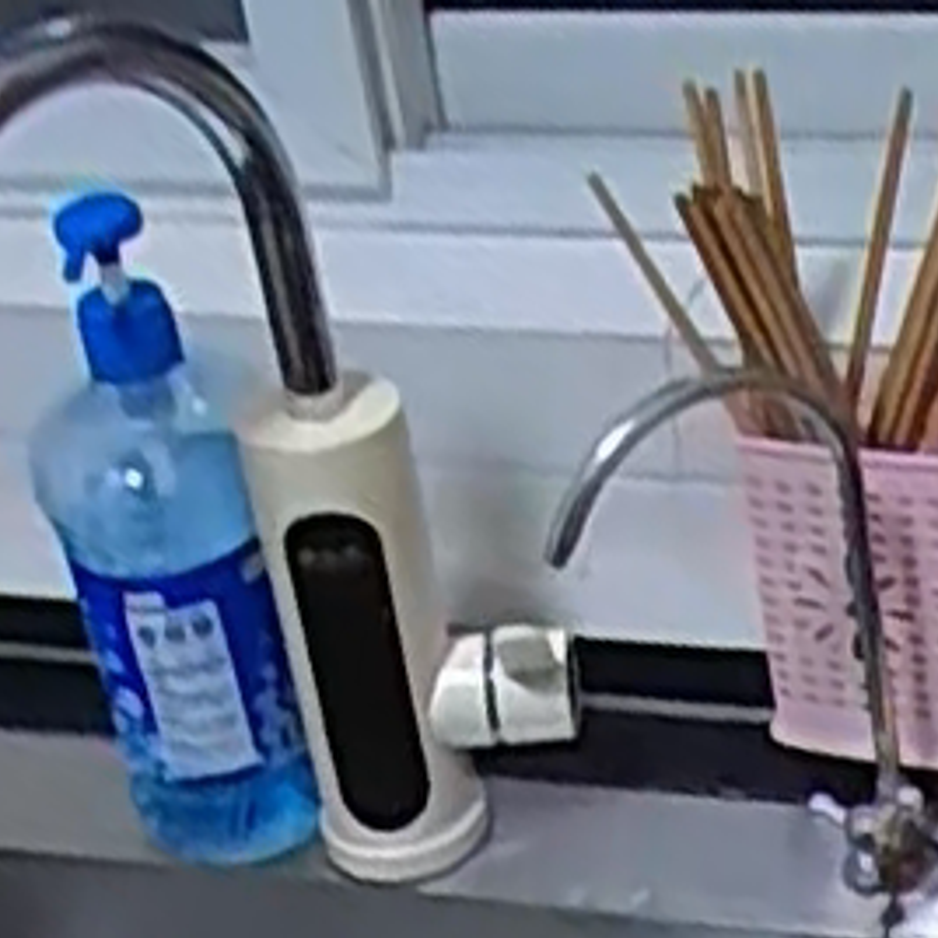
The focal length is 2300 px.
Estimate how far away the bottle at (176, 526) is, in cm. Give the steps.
Edges: (74, 195), (235, 866)
Physical size ≈ 26.7 cm
Size in pixels = sqrt((235 - 74)^2 + (866 - 195)^2) = 690 px
Distance from the camera = focal length * physical size / size in pixels = 2300 * 26.7 / 690 = 89.0 cm
